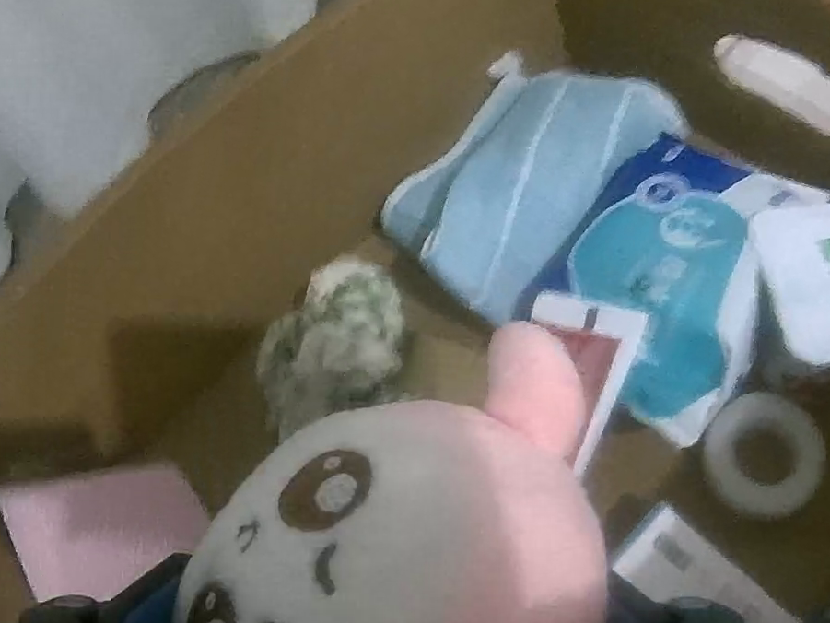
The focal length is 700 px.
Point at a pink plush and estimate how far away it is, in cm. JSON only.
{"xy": [397, 588], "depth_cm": 9.4}
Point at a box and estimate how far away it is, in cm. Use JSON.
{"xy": [116, 346], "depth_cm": 24.9}
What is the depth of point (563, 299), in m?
0.248
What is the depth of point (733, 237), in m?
0.226
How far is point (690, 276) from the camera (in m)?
0.225
